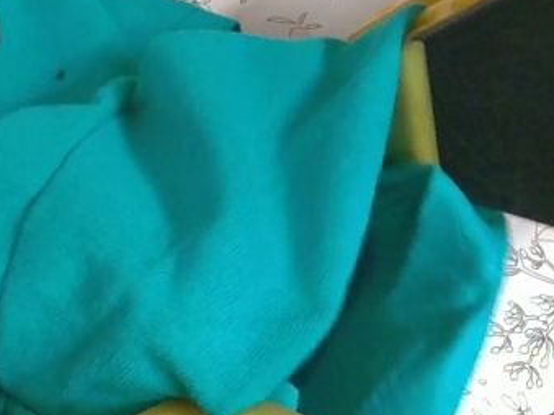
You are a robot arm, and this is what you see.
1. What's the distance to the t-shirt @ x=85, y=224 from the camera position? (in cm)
~10.8 centimeters
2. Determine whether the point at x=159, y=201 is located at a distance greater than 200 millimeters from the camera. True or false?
false
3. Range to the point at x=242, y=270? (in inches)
~3.9 inches
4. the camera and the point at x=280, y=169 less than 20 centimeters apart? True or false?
true
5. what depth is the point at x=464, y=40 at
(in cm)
~12.3 centimeters
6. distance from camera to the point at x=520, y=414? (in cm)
~23.1 centimeters
